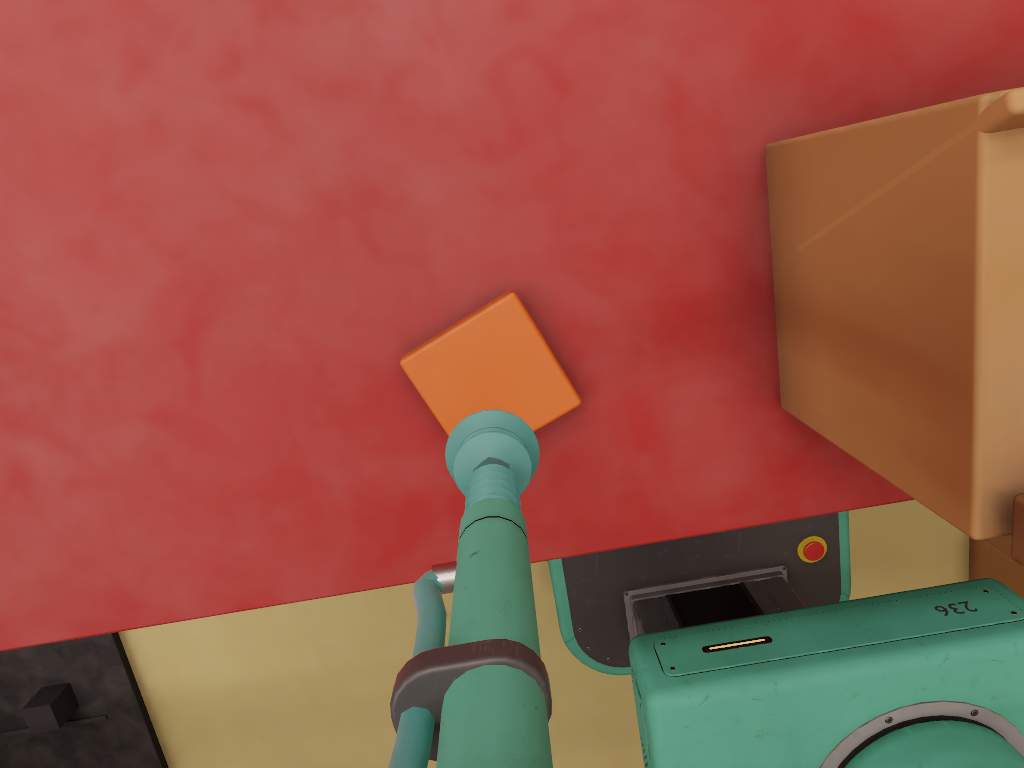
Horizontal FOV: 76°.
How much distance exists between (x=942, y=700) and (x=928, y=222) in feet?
1.440

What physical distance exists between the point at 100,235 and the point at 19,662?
4.913 feet

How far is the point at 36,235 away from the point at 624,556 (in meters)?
0.941

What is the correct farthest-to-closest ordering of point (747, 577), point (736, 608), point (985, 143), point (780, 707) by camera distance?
point (747, 577)
point (736, 608)
point (780, 707)
point (985, 143)

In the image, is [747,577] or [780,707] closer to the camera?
[780,707]

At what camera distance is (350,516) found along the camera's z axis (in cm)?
32.0

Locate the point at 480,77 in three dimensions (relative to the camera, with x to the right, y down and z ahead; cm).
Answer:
(-1.3, -12.6, 27.1)

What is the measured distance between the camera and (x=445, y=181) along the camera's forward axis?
11.07 inches

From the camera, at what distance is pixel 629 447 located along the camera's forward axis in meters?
0.315

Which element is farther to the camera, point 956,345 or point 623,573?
point 623,573

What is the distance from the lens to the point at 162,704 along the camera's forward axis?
141.7 cm

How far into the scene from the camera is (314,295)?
29.2cm

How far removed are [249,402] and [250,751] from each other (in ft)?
4.847

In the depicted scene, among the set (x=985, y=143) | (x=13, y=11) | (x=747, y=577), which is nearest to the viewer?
(x=985, y=143)

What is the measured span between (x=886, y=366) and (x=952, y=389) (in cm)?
3.2

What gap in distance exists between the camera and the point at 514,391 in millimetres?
294

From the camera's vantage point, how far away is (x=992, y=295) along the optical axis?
0.553 feet

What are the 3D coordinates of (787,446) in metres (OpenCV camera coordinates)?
(0.133, 0.030, 0.318)

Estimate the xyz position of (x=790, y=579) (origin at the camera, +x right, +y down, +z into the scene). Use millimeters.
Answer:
(460, 323, 1089)

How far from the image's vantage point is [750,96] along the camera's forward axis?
276 millimetres

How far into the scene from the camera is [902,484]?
0.219 m

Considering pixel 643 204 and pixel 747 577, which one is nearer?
pixel 643 204

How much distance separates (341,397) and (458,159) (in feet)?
0.389
